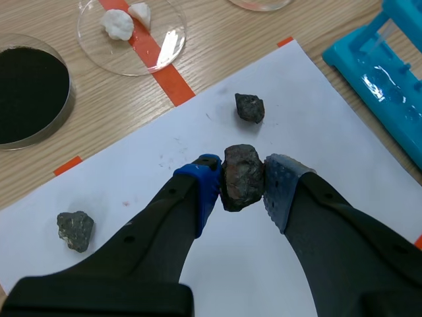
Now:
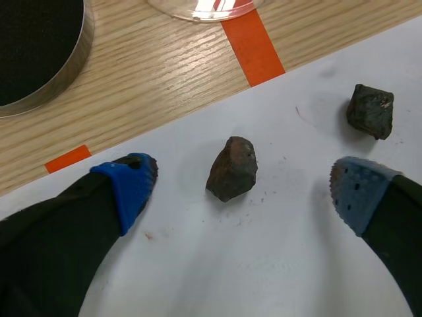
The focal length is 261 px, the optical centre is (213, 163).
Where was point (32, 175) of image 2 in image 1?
[46, 179]
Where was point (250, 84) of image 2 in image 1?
[175, 105]
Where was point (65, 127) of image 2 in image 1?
[64, 147]
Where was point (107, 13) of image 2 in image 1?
[83, 79]
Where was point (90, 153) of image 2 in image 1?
[82, 160]
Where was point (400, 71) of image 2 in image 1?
[266, 83]
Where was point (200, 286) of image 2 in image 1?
hidden
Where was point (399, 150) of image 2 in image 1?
[275, 128]
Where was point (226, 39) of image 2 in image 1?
[156, 83]
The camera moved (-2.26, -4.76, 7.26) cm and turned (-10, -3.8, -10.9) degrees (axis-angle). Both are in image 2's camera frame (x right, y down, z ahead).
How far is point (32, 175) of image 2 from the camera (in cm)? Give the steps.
Match in image 1: (46, 179)
Lens distortion: small
Corrected for the turn = (46, 179) rotated by (10, 3.8, 10.9) degrees = (71, 104)
Shift in y = 104 - 175 = -71 px
Pixels from centre = 104 - 163 = -59 px
Depth = (focal length · move down - pixels from centre · move ahead) / shift = (261 · (-4.76) - (-59) · 7.26) / (-71) = (-1242.36 - (-428.34)) / (-71) = -814.02 / (-71) = 11.5 cm
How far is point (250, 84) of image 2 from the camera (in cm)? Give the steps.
Match in image 1: (175, 105)
Lens distortion: small
Corrected for the turn = (175, 105) rotated by (10, 3.8, 10.9) degrees = (207, 51)
Shift in x = 207 - 250 = -43 px
Pixels from centre = 207 - 213 = -6 px
Depth = (focal length · move right - pixels from centre · move ahead) / shift = (261 · (-2.26) - (-6) · 7.26) / (-43) = (-589.86 - (-43.56)) / (-43) = -546.3 / (-43) = 12.7 cm
